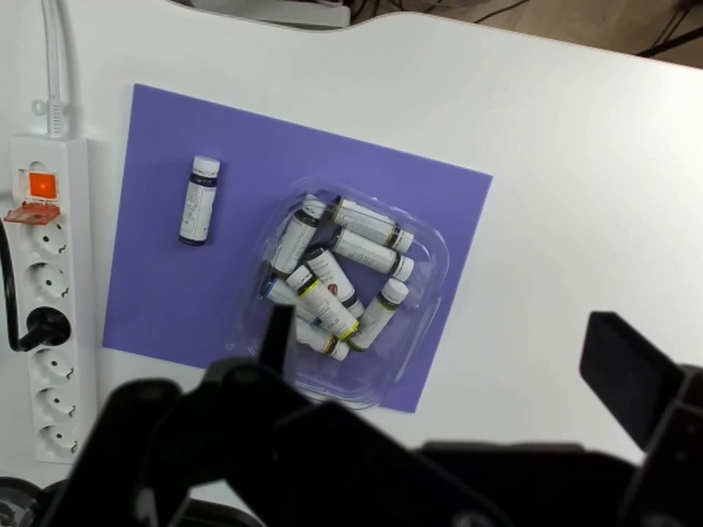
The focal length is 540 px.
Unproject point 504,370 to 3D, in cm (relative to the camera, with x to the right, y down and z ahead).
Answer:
(15.9, 11.2, 56.1)

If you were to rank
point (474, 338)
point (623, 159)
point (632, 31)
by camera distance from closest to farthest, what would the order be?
point (623, 159)
point (474, 338)
point (632, 31)

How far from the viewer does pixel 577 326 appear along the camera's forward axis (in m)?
0.548

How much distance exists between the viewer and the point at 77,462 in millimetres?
88

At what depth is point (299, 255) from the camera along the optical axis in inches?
19.27

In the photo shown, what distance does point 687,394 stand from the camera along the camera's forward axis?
112 mm

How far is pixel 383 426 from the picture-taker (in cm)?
57.6

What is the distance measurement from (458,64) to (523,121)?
7.8 centimetres

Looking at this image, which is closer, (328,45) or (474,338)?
(328,45)

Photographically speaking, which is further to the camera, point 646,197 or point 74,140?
point 646,197

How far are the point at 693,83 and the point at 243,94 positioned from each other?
0.394 metres

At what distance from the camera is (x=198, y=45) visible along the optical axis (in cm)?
45.2

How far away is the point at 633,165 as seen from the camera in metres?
0.498

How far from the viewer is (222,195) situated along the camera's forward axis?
0.490 metres

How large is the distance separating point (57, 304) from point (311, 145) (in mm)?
270

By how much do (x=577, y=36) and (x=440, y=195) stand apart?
0.927 metres

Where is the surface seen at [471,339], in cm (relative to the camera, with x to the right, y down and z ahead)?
(12.2, 7.8, 54.7)

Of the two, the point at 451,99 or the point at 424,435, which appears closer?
the point at 451,99

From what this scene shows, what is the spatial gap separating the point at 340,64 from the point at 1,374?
0.460 m

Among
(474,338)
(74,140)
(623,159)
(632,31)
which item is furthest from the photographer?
(632,31)

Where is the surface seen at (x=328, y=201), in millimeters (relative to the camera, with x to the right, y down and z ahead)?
(-21, -56, 486)

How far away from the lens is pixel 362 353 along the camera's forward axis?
0.540 m

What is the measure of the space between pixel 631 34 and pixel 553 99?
925mm
